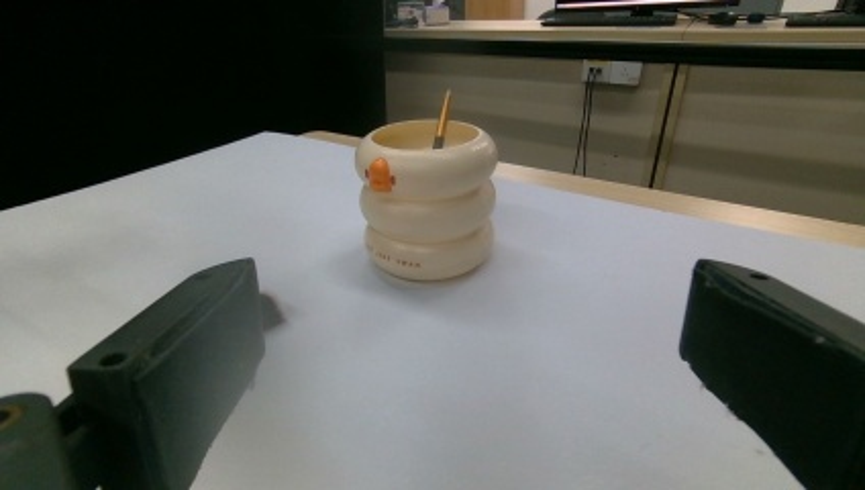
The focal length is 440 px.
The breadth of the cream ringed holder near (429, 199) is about 9.7 cm.
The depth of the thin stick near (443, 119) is 34.6 cm.
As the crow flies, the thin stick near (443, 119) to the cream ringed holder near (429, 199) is 8.6 cm.
